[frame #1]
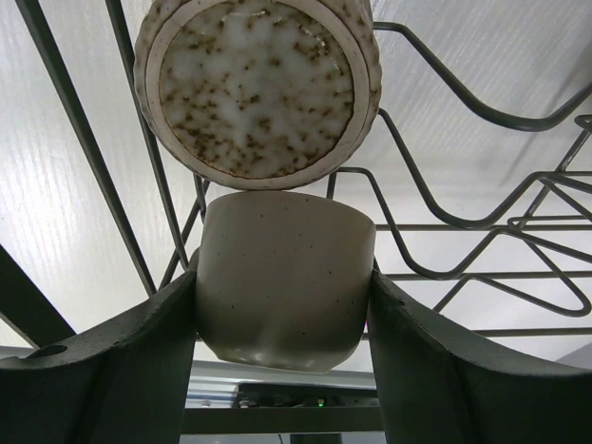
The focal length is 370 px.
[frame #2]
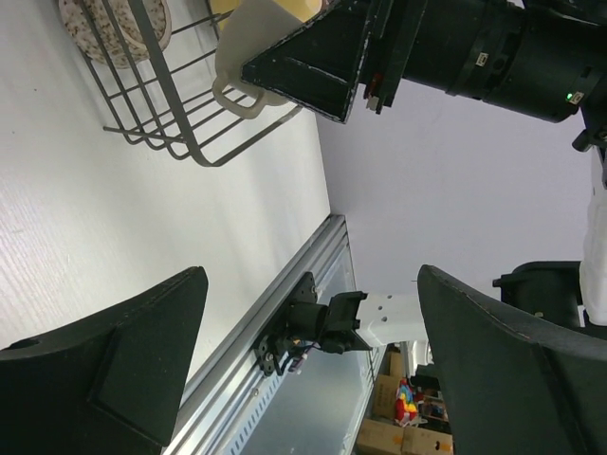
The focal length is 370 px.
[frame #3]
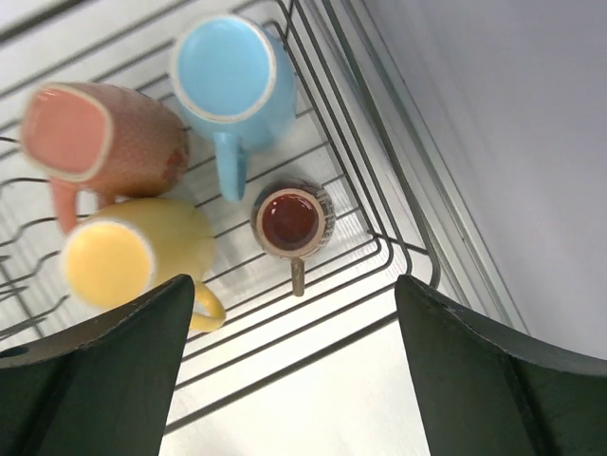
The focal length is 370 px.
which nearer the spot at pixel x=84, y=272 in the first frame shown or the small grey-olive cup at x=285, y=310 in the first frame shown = the small grey-olive cup at x=285, y=310 in the first frame shown
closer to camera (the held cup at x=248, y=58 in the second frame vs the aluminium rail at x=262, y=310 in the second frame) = the held cup
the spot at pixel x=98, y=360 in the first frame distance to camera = 6 centimetres
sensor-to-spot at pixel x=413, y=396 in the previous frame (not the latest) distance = 404 centimetres
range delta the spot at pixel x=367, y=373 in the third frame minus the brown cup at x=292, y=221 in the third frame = 12 centimetres
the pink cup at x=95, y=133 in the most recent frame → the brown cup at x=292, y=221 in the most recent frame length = 12 centimetres
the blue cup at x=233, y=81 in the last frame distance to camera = 20 centimetres
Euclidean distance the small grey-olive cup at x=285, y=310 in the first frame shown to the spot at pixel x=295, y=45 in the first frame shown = 7 centimetres
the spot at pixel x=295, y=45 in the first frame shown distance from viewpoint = 9 centimetres
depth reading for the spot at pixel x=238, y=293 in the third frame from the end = 11 centimetres
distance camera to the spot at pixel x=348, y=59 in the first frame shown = 9 centimetres
